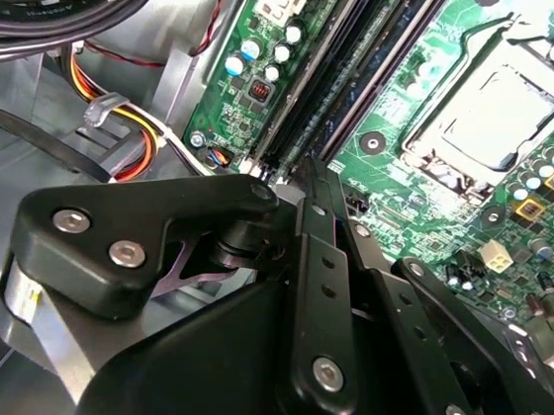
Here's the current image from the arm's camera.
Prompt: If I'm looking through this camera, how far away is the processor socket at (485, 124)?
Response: About 17.0 cm.

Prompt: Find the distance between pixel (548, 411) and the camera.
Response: About 8.1 cm.

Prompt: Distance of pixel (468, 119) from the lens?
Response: About 17.0 cm.

